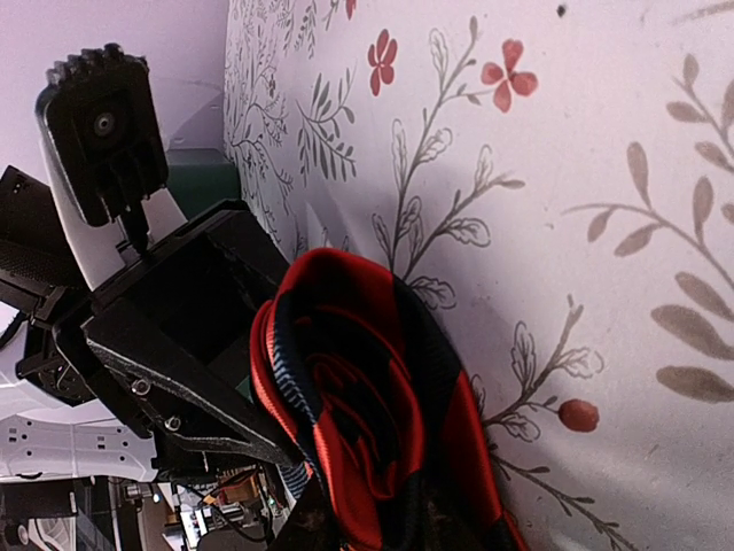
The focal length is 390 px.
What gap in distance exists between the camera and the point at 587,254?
0.162 feet

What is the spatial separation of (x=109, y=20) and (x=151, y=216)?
16.75 inches

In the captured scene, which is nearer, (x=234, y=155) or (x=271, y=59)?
(x=271, y=59)

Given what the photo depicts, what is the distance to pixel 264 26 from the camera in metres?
0.204

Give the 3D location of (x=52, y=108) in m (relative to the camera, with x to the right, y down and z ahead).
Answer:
(-0.086, -0.044, 0.075)

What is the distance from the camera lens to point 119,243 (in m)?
0.136

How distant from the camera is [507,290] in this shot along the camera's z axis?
65mm

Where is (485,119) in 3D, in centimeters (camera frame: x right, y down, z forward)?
(2.0, -2.7, 6.3)

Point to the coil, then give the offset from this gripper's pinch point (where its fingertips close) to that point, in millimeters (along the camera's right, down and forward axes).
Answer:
(373, 426), offset (0, -19, -14)

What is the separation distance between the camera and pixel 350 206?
0.121 metres

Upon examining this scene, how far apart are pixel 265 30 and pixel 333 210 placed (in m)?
0.152

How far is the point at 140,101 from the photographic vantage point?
0.098 m

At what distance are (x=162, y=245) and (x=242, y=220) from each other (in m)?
0.036

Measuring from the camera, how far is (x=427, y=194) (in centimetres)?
8.3

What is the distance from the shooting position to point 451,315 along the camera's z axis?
0.081 m

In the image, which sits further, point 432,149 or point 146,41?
point 146,41

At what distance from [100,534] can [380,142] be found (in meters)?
4.647

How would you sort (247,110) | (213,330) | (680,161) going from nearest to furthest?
(680,161) < (213,330) < (247,110)
